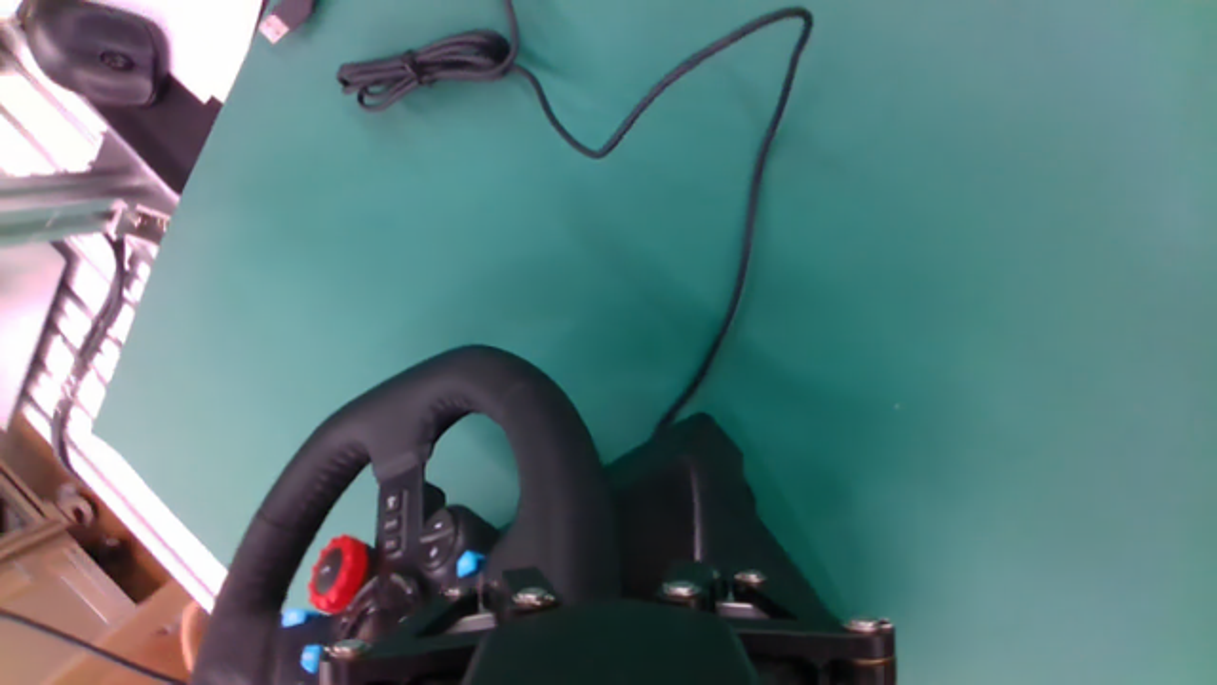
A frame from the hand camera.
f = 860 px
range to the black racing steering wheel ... 30.3 cm.
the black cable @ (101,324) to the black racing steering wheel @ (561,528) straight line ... 48.9 cm.
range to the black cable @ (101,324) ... 62.8 cm.
